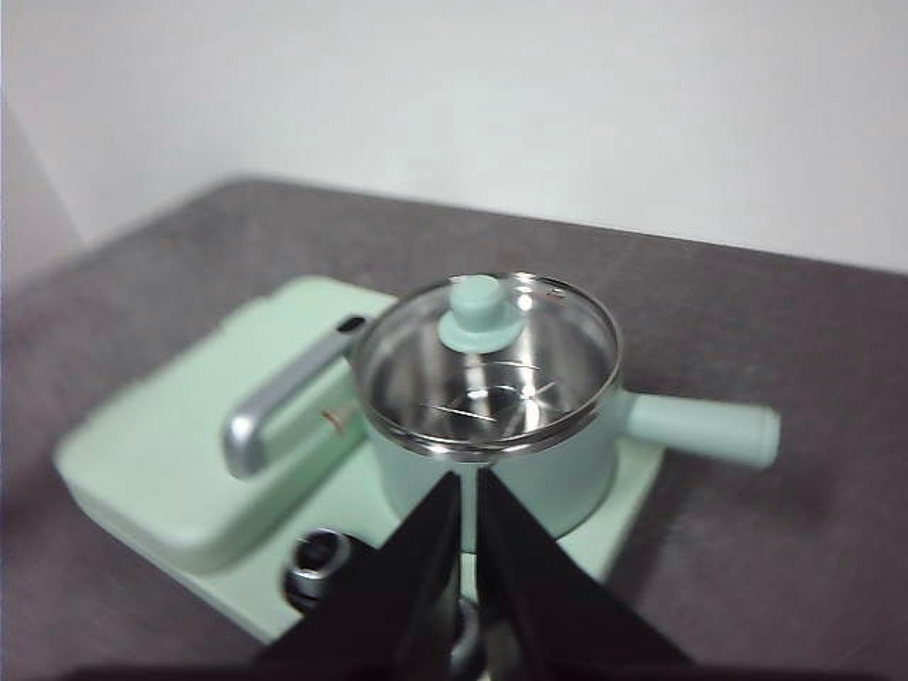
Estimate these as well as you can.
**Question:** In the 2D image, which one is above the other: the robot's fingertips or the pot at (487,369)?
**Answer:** The pot at (487,369)

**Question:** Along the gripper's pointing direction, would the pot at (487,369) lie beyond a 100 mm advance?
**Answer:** Yep

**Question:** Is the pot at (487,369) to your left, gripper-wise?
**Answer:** Nope

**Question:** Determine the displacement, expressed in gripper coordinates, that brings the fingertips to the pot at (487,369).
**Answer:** 14 mm to the right; 101 mm down; 284 mm forward

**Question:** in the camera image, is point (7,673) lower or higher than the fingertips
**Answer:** Lower

